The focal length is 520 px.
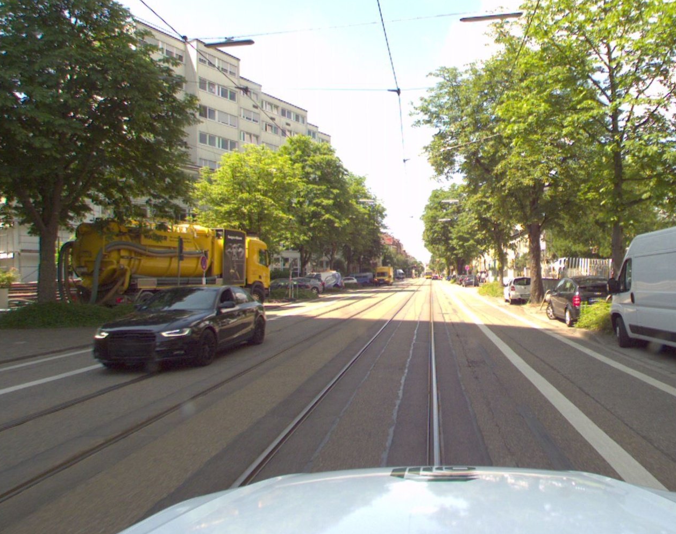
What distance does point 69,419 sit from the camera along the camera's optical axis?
20.8ft

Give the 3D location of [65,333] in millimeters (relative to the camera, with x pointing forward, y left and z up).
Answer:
(16086, 7349, -1833)

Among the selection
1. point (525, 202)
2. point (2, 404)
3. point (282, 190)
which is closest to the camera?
point (2, 404)

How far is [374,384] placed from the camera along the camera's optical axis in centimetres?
739

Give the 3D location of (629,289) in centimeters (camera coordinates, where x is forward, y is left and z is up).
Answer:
(991, -605, -45)

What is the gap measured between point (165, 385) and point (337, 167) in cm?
4152

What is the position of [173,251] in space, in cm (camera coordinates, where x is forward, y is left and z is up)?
(2231, 627, 62)

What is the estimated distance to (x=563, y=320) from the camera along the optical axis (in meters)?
17.0

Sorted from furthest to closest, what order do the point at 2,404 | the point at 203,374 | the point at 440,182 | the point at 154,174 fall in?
the point at 440,182, the point at 154,174, the point at 203,374, the point at 2,404

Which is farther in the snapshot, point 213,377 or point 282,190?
point 282,190

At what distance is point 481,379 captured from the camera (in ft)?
24.3

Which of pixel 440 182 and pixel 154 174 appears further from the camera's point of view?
pixel 440 182

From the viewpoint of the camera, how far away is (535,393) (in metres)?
6.41

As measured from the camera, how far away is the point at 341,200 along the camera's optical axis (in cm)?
4591

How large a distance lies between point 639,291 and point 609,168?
4802 millimetres

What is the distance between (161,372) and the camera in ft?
30.4

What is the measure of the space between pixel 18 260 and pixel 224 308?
32040 millimetres

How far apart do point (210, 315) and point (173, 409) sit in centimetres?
383

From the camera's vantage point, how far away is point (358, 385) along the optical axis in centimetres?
743

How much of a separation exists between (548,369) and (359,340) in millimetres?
5326

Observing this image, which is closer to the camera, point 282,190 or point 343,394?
point 343,394

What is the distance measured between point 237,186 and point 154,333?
25.1m

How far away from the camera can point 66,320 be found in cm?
1771
